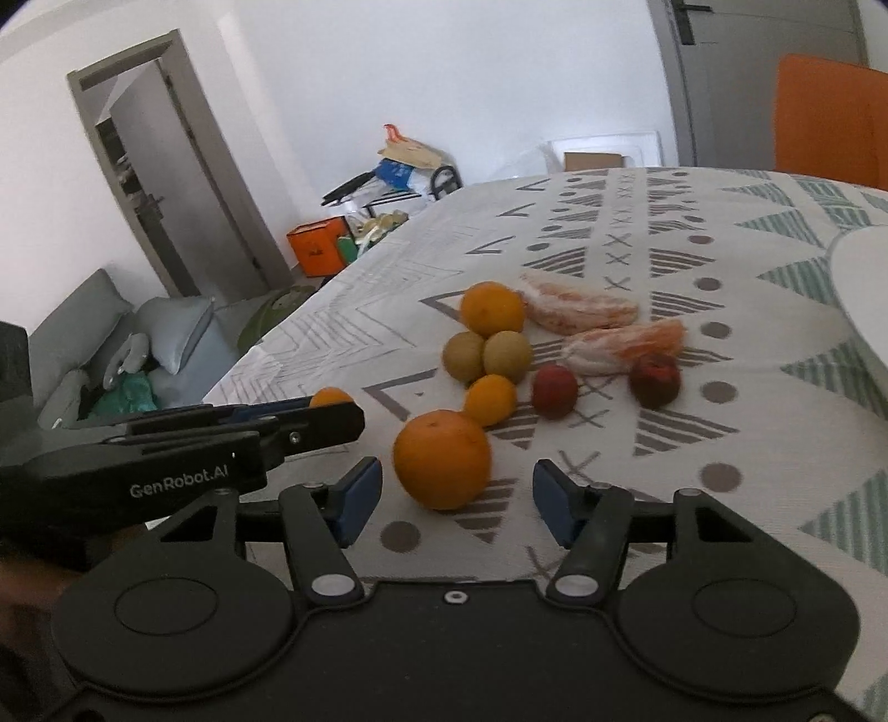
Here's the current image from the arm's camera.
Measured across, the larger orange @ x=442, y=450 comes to 1.5 inches.
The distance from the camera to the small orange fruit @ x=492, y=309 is 8.8 inches.
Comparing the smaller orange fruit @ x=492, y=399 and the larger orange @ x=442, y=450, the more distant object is the smaller orange fruit.
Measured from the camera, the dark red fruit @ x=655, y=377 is 6.5 inches away.
